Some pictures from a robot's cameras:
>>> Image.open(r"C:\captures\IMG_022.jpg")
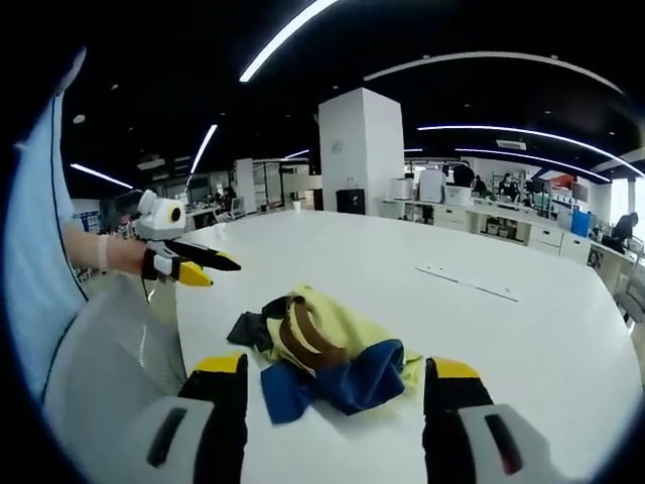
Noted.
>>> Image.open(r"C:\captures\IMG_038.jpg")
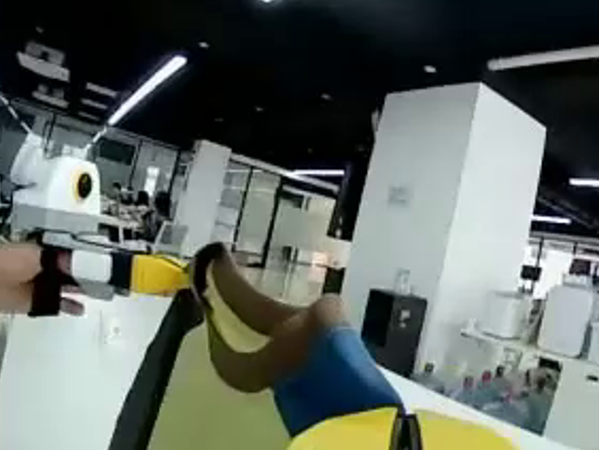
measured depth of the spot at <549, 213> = 494 cm
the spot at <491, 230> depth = 308 cm
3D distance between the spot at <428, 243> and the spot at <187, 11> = 268 cm
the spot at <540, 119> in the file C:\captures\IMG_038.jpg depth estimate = 356 cm
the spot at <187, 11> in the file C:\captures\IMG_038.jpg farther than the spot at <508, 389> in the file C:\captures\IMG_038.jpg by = 72 cm
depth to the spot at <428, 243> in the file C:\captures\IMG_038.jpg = 297 cm
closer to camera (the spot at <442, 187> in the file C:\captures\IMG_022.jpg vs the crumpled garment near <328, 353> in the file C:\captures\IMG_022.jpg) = The crumpled garment near <328, 353> in the file C:\captures\IMG_022.jpg
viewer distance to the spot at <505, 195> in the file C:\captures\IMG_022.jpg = 386 cm
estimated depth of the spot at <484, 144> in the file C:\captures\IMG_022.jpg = 422 cm
